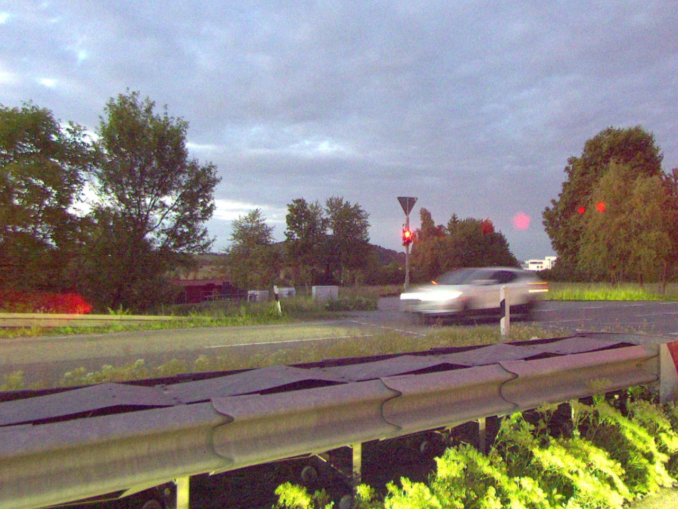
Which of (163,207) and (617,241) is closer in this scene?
(163,207)

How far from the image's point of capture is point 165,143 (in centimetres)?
1672

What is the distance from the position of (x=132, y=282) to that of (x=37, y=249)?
118 inches

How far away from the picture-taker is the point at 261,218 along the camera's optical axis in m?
74.9

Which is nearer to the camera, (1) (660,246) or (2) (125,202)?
(2) (125,202)

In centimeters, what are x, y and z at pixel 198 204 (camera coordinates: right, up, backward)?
(-502, 172, -1868)

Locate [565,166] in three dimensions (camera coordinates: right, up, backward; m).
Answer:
(18.18, 6.78, -41.78)

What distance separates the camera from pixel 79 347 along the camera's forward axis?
10.4m

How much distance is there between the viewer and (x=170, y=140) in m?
16.3

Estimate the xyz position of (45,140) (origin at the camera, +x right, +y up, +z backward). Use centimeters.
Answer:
(-845, 314, -1507)

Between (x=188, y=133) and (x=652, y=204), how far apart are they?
28709 mm

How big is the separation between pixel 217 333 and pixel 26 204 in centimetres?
682

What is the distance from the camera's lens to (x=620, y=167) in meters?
33.4

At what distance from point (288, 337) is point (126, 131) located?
28.4 feet

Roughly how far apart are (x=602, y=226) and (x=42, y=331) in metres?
32.1

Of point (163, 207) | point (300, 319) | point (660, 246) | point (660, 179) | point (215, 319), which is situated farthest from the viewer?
point (660, 179)

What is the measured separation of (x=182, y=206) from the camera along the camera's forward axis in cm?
1741

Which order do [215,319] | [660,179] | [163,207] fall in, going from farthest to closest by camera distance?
[660,179]
[163,207]
[215,319]

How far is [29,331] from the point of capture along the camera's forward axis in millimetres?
12447

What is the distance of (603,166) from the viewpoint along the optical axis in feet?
128

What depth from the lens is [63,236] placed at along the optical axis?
16554 mm

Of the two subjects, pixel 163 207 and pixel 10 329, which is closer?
pixel 10 329

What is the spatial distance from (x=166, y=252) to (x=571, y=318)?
13.2 m
